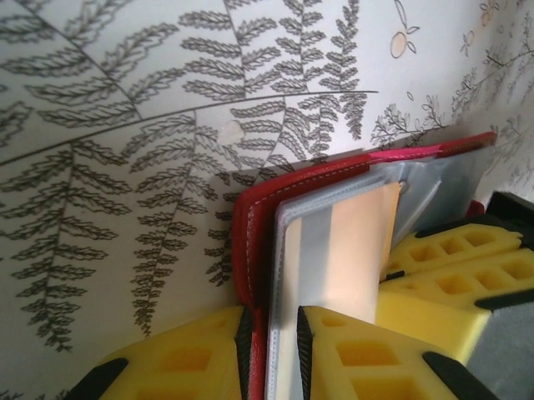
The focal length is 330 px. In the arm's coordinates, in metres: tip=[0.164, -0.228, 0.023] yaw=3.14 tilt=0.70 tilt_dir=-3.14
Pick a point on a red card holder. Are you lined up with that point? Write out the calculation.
Red card holder: at (253, 222)
Where the gripper would land if lowered straight down: (273, 317)
Offset right in the image ≈ -0.002 m
Offset up in the image ≈ 0.030 m
Image right, in the arm's axes = (cos(yaw), sin(yaw)) = (cos(3.14), sin(3.14)) = (-1.000, 0.002)
Image up, in the arm's axes = (-sin(yaw), cos(yaw)) = (-0.002, -1.000)
Move = offset right × image right + offset up × image up = -0.002 × (-1.000, 0.002) + 0.030 × (-0.002, -1.000) = (0.002, -0.030) m
Goal = tip + move = (0.164, -0.228) + (0.002, -0.030) = (0.166, -0.258) m
Distance to move = √(0.002² + (-0.030)²) = 0.030 m
Lined up (within 0.02 m)? 0.030 ≥ 0.02, so no
